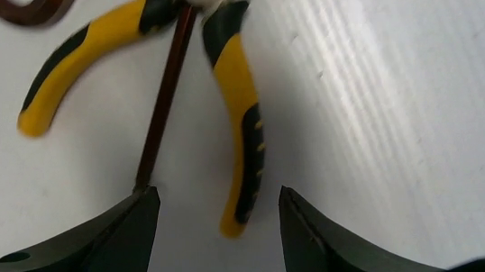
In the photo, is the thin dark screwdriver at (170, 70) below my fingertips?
No.
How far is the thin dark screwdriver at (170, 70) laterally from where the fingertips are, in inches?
Left: 0.8 in.
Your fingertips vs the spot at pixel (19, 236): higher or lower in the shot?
Higher.
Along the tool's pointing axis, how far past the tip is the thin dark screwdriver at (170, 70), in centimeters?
3.8 cm.
